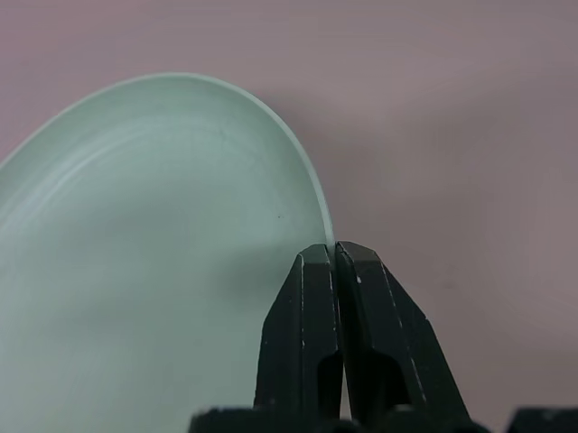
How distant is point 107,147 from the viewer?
0.576 feet

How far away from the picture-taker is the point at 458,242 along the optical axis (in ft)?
0.47

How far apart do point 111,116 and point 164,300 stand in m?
0.10

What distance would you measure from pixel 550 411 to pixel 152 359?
11.5cm

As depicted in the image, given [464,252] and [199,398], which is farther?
[464,252]

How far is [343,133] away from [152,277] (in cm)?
11.3

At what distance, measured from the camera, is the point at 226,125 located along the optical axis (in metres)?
0.14

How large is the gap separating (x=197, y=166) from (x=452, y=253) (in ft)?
0.36

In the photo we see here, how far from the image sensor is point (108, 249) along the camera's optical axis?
158 mm

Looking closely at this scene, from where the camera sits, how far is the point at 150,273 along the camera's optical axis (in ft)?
0.46

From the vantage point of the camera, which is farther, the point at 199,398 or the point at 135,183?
the point at 135,183

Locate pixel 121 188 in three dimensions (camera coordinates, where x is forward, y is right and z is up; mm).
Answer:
(167, -77, 14)

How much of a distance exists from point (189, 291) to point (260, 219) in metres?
0.04

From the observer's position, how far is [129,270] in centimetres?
14.7

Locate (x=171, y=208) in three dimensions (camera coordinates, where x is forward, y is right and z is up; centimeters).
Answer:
(14.9, -4.8, 0.4)

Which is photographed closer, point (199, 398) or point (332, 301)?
point (332, 301)

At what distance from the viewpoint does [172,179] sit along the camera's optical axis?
0.15m

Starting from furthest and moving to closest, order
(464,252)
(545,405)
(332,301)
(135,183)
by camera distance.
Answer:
1. (135,183)
2. (464,252)
3. (545,405)
4. (332,301)

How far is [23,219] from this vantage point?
182 mm

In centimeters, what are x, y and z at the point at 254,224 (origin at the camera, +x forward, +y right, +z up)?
(13.0, -1.1, -0.2)

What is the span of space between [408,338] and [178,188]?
0.12 metres

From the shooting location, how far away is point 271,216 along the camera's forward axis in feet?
0.42

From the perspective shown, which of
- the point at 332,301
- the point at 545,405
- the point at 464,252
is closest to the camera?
the point at 332,301
